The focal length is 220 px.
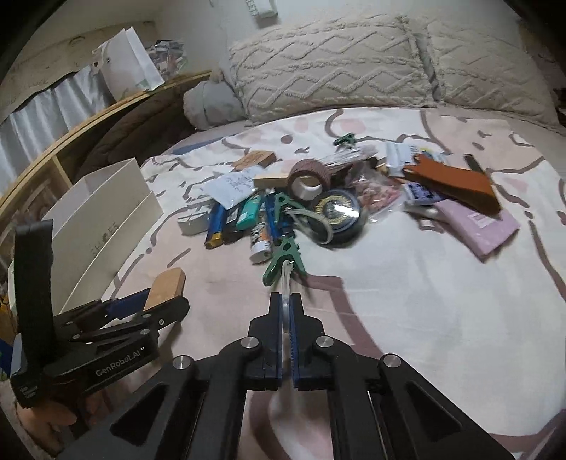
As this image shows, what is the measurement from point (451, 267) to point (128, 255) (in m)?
0.41

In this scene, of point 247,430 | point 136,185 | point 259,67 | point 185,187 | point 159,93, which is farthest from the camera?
point 159,93

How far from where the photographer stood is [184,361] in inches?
2.51

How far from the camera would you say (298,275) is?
0.17 metres

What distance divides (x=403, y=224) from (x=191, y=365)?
0.604ft

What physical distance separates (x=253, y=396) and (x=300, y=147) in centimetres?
36.9

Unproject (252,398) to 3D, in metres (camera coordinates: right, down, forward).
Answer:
(-0.019, 0.092, 0.106)

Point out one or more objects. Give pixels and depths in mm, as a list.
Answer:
- grey cushion (208, 103): 715 mm

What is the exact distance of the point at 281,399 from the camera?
0.339ft

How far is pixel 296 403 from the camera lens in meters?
0.10

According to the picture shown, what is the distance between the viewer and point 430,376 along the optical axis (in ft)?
0.28

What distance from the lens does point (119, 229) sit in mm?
262

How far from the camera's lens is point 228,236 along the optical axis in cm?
22.7

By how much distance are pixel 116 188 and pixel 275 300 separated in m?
0.30

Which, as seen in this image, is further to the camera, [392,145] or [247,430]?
[392,145]

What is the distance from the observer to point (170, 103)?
2.250 feet

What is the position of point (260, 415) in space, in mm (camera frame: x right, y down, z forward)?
(-14, 99, 97)
